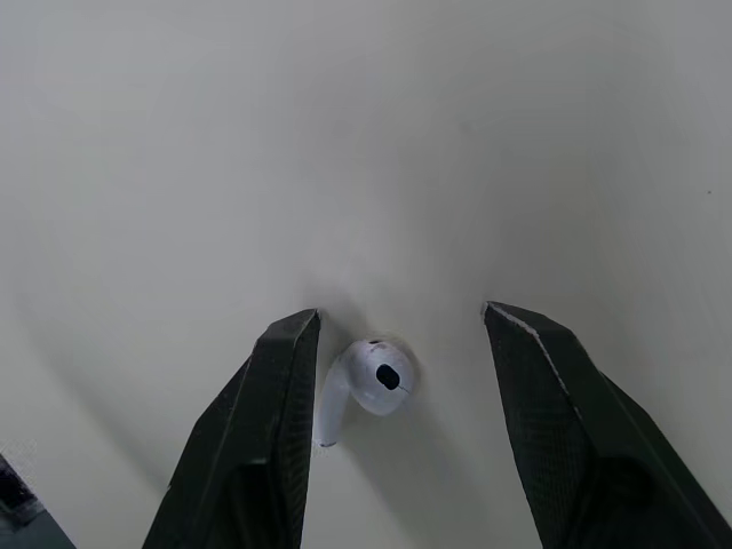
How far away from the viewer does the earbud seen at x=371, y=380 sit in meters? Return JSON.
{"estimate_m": 0.103}
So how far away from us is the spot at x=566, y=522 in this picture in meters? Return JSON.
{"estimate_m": 0.067}
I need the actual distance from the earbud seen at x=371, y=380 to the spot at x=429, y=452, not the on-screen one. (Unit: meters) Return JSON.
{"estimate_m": 0.023}
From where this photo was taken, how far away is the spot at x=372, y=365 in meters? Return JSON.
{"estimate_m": 0.102}
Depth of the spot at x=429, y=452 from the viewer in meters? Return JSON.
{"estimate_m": 0.106}
